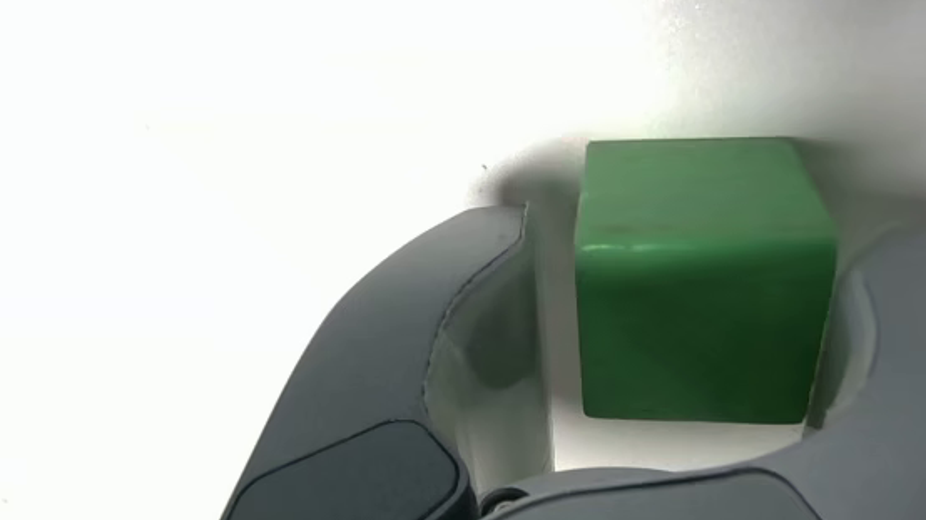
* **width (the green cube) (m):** 0.038
